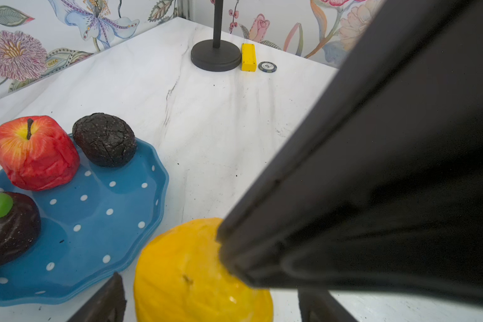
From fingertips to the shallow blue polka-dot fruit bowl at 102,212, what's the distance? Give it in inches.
approx 7.2 inches
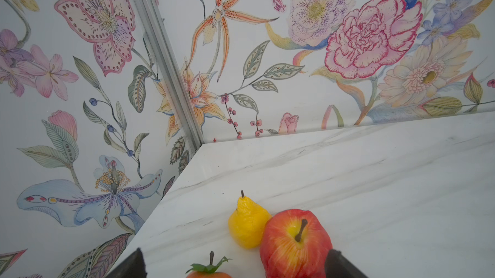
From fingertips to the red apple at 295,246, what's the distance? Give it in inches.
approx 3.1 inches
